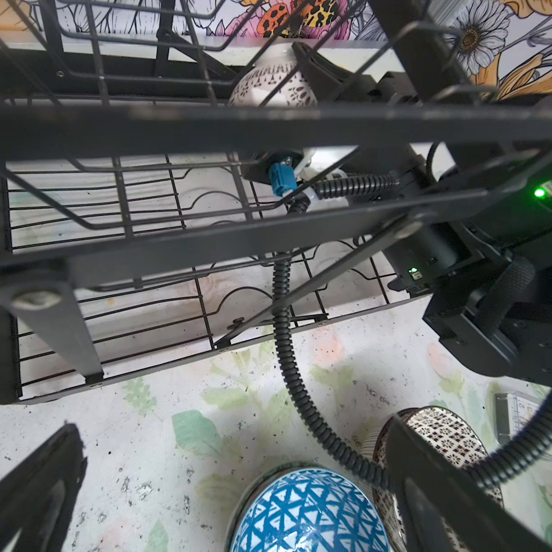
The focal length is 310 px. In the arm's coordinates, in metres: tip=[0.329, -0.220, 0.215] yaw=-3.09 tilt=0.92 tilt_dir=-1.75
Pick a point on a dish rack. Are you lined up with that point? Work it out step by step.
Dish rack: at (132, 242)
Spot straight below the gripper: (167, 425)
Offset right in the image ~ -0.034 m
Offset up in the image ~ 0.036 m
Image right, in the arm's axes = (cos(yaw), sin(yaw)) = (cos(-3.09), sin(-3.09)) = (-0.999, -0.052)
Image up, in the arm's axes = (-sin(yaw), cos(yaw)) = (0.052, -0.999)
Move = offset right * image right + offset up * image up = -0.034 * (-0.999, -0.052) + 0.036 * (0.052, -0.999) = (0.036, -0.034) m
New position = tip + move = (0.329, -0.220) + (0.036, -0.034) = (0.365, -0.254) m
Length of the move = sqrt(0.036**2 + (-0.034)**2) = 0.050 m
Lined up (within 0.02 m)? 0.050 >= 0.02, so no
